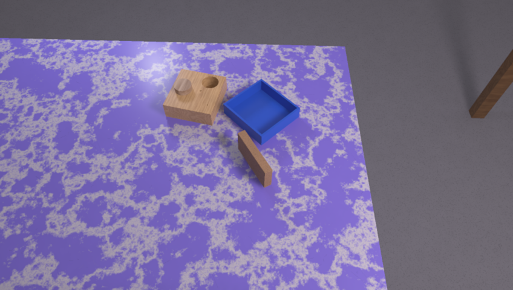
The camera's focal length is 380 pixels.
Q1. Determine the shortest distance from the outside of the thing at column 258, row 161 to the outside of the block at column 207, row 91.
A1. 4.7 in

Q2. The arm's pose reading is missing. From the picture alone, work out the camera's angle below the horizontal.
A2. 54°

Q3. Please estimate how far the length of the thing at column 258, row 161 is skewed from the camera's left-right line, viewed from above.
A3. 60°

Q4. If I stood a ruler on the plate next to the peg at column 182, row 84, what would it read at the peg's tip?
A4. 0.8 in

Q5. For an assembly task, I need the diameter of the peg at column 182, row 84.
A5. 2.1 in

